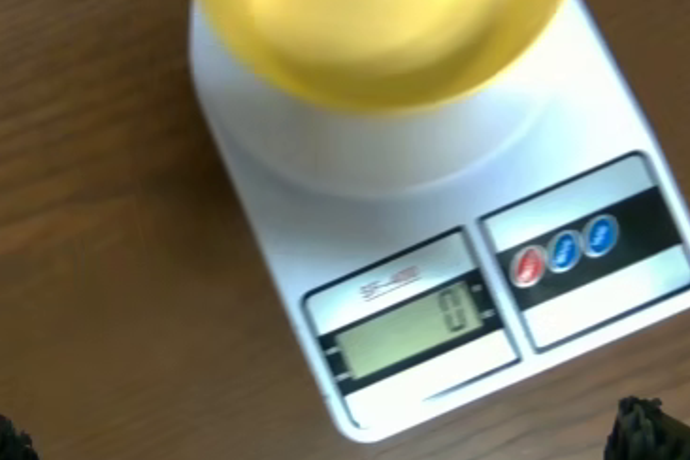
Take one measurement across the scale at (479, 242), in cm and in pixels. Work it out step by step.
Actual span ≈ 15.1 cm
Edge pixels: (256, 237), (623, 82)
Apparent span = √((623 - 256)² + (237 - 82)²) = 398 px
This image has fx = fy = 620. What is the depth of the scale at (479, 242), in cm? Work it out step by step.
Distance = focal length · actual span / apparent span = 620 · 15.1 / 398 = 23.5 cm
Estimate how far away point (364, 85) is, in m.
0.22
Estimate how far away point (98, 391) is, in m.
0.26
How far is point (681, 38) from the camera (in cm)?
25.3
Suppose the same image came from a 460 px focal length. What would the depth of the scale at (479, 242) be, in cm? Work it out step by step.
Distance = focal length · actual span / apparent span = 460 · 15.1 / 398 = 17.5 cm
